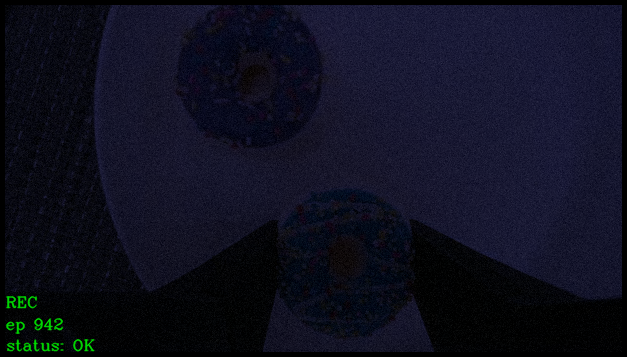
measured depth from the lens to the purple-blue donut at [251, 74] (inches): 3.7
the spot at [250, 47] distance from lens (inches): 3.6
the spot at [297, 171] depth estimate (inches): 4.2
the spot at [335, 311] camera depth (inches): 3.5
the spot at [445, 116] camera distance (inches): 4.4
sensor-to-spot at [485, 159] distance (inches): 4.5
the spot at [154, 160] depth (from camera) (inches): 3.7
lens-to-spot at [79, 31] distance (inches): 4.1
